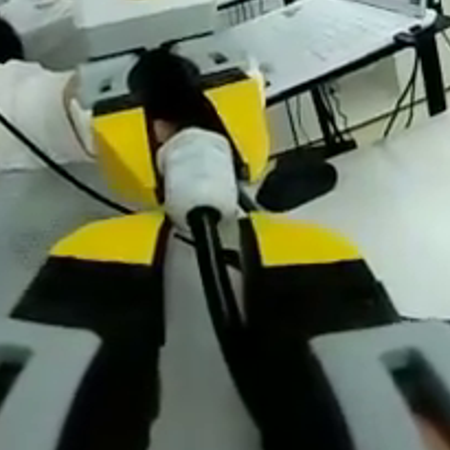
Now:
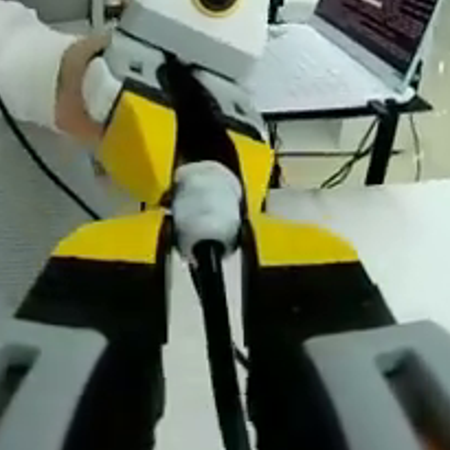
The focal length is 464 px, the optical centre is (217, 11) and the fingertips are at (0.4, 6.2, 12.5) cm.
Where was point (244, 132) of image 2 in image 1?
[225, 82]
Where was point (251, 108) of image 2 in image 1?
[233, 54]
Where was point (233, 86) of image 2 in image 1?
[208, 40]
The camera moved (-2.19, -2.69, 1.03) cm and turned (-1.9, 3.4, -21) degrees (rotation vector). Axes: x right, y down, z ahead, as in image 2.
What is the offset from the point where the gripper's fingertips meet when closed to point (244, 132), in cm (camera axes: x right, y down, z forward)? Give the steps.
Same point in image 1: (225, 82)
Lens distortion: small
With the camera's turn undone = (225, 82) rotated by (1.9, -3.4, 21) degrees = (175, 60)
Parallax in y = 60 - 132 = -72 px
Pixels from centre = 60 - 11 = 49 px
Depth = (focal length * move down - pixels from centre * move ahead) / parallax = (464 * (-2.69) - 49 * 1.03) / (-72) = (-1248.16 - 50.47) / (-72) = -1298.63 / (-72) = 18.0 cm
Right of the camera: about 1.1 cm
Down from the camera: about 4.9 cm
Offset = (right, down, depth) - fingertips = (1.1, 4.9, 18.0) - (0.4, 6.2, 12.5) = (0.7, -1.3, 5.5) cm
Is that point where the fingertips would close? no
